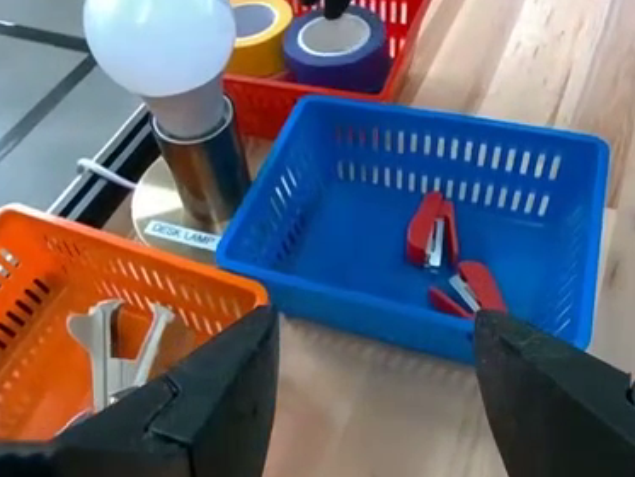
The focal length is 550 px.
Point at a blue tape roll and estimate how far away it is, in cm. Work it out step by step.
Position in the image: (334, 48)
Opposite edges: (285, 38), (386, 53)
Size in the image = √((386 - 285)² + (53 - 38)²) = 102 px
True size ≈ 6.2 cm
Distance from the camera = focal length · true size / size in the image = 550 · 6.2 / 102 = 33.4 cm
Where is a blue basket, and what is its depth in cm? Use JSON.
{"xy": [365, 154], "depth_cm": 30.6}
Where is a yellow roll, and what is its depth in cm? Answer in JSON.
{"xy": [263, 11], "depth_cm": 35.4}
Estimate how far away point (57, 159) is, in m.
1.687
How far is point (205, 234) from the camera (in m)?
0.293
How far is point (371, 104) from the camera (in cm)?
28.3
